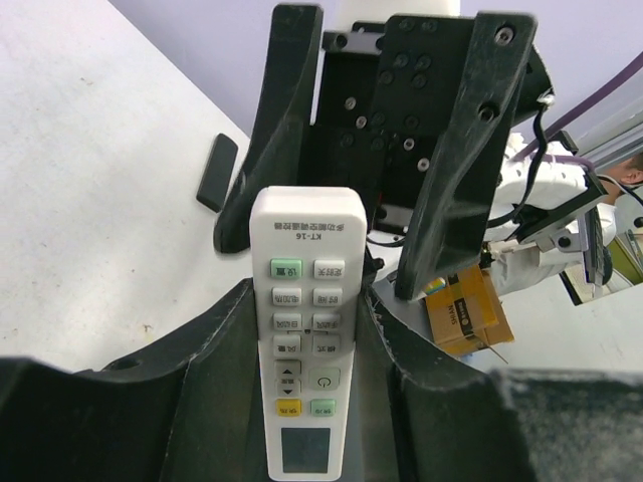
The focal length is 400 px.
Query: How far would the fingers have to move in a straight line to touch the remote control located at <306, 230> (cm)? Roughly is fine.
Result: Distance is 4 cm.
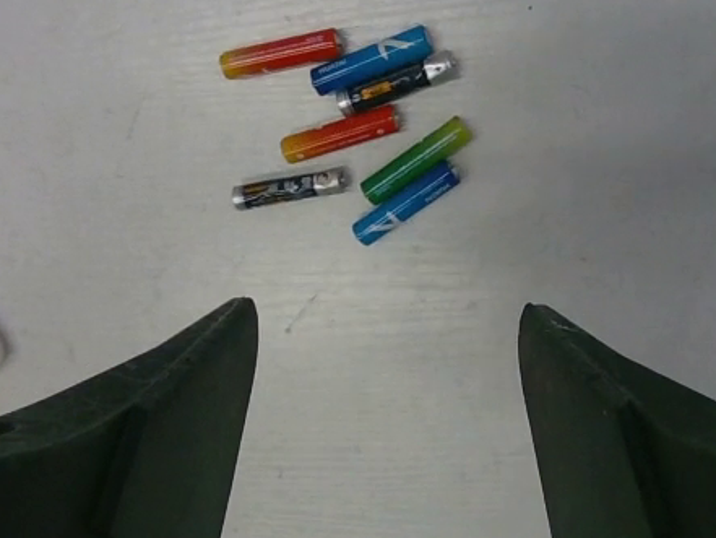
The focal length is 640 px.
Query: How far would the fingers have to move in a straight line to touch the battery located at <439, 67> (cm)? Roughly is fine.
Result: Distance is 10 cm.
